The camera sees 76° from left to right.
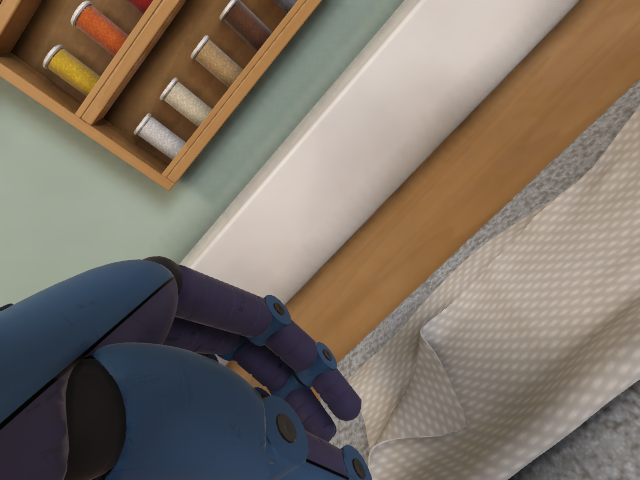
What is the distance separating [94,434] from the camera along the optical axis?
0.072 m

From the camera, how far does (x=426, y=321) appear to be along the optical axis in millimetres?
332

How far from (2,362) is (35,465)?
0.68 inches

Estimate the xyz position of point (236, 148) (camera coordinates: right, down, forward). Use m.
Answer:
(-0.104, -0.114, 0.514)

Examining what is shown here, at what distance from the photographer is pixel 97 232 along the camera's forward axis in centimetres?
53.0

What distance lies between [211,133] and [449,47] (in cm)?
27.4

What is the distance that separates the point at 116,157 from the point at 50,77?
0.102 m

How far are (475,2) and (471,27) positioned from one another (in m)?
0.023

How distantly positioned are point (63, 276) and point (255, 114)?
1.099 feet

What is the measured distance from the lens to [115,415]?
0.076 metres

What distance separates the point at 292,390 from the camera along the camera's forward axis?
188mm

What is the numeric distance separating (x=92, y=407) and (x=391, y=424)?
0.815 ft

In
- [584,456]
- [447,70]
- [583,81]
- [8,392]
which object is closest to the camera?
[8,392]

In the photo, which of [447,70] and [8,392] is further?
[447,70]

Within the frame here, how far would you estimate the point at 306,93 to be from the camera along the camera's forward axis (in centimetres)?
49.9

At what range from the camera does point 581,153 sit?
0.313 meters

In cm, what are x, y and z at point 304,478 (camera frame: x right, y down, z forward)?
(-0.5, 6.9, 12.0)

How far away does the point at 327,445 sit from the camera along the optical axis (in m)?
0.133

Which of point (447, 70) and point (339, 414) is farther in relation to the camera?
point (447, 70)

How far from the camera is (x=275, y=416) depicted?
117mm

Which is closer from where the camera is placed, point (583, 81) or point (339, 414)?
point (339, 414)

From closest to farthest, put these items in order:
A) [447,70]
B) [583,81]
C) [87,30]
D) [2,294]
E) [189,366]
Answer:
[189,366]
[583,81]
[87,30]
[447,70]
[2,294]

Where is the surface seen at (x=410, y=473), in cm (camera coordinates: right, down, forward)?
(5.8, 15.0, 26.5)
